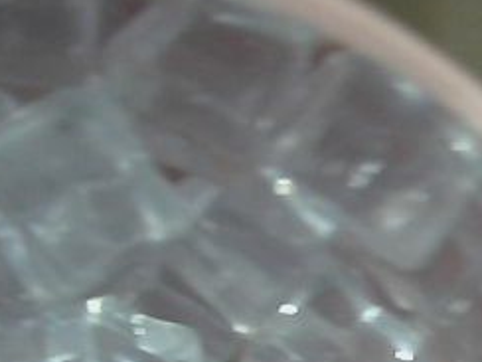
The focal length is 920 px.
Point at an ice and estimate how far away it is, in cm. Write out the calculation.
Pixel: (64, 182)
Endpoints: (22, 109), (125, 259)
Size in pixels = sqrt((125 - 22)^2 + (259 - 109)^2) = 182 px
True size ≈ 2.8 cm
Depth = focal length * true size / size in pixels = 920 * 2.8 / 182 = 14.2 cm
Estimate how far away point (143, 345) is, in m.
0.160
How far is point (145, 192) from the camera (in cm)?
13.8
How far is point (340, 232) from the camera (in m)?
0.146
